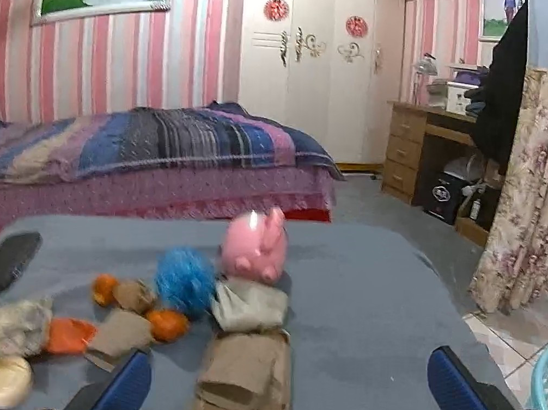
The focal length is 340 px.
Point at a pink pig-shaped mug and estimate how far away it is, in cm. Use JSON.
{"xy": [254, 243], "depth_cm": 36.8}
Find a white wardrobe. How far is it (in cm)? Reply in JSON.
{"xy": [327, 81], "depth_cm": 262.0}
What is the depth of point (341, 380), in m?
0.280
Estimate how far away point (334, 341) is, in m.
0.325
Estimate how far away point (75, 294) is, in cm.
35.1
